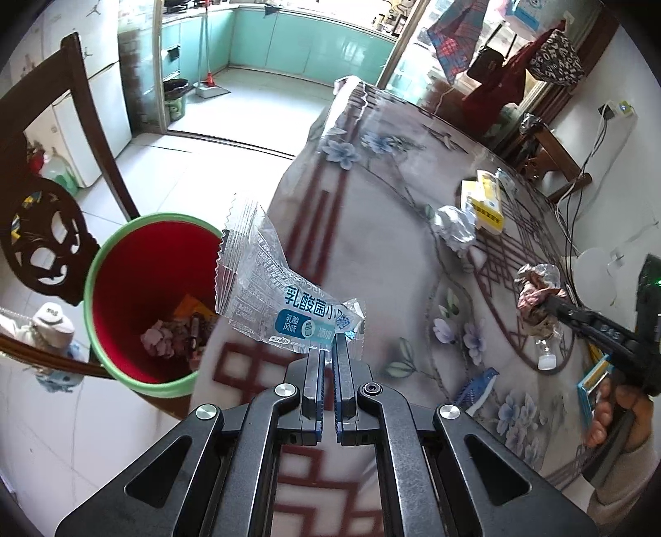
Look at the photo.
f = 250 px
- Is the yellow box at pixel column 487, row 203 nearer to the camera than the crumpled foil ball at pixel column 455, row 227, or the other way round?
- In the depth comparison of the crumpled foil ball at pixel column 455, row 227 and the yellow box at pixel column 487, row 203, the closer one is the crumpled foil ball.
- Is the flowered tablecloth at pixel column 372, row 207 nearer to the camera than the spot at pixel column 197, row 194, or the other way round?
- In the depth comparison of the spot at pixel column 197, row 194 and the flowered tablecloth at pixel column 372, row 207, the closer one is the flowered tablecloth at pixel column 372, row 207.
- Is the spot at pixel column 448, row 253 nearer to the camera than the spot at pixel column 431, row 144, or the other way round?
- In the depth comparison of the spot at pixel column 431, row 144 and the spot at pixel column 448, row 253, the closer one is the spot at pixel column 448, row 253.
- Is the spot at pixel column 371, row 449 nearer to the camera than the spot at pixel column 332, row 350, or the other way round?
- In the depth comparison of the spot at pixel column 332, row 350 and the spot at pixel column 371, row 449, the closer one is the spot at pixel column 332, row 350.
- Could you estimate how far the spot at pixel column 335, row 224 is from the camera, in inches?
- The distance from the camera to the spot at pixel column 335, row 224 is 10.8 inches.
